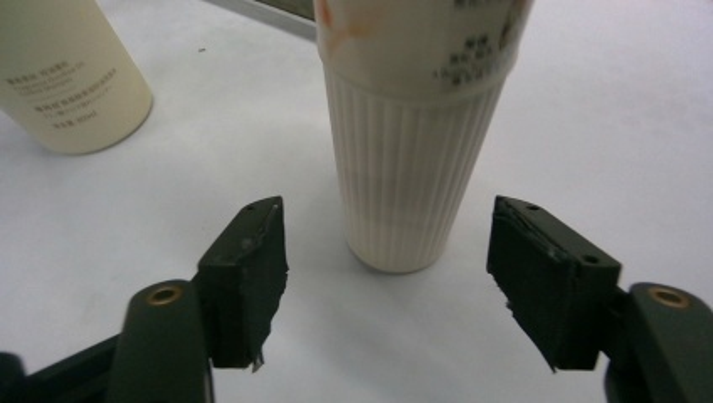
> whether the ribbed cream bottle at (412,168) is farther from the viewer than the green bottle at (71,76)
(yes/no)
no
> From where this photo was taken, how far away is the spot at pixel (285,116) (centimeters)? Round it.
Maybe 25 centimeters.
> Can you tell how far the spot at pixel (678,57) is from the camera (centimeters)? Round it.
I'd say 27 centimeters.
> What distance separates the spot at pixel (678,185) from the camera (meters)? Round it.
I'd say 0.21 meters.
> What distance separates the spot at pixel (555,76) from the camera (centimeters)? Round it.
About 26 centimeters from the camera.
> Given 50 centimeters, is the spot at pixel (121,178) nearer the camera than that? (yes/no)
yes
